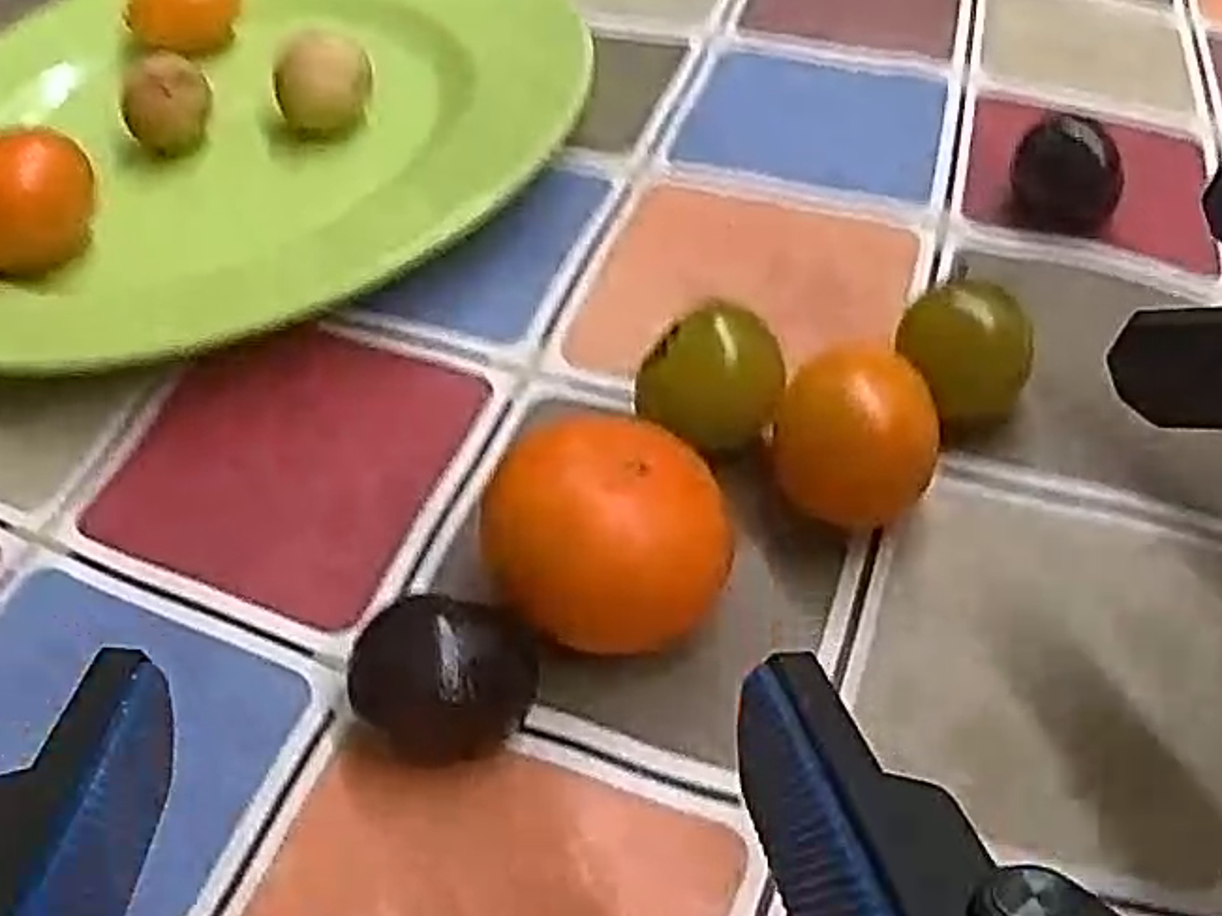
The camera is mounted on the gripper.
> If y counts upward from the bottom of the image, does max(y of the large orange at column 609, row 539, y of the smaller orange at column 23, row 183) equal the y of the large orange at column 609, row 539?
No
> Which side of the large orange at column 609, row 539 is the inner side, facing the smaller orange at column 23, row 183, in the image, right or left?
Left
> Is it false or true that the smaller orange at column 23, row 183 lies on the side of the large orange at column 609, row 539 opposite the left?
False
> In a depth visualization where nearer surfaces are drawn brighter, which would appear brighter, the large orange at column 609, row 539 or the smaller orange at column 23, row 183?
The large orange
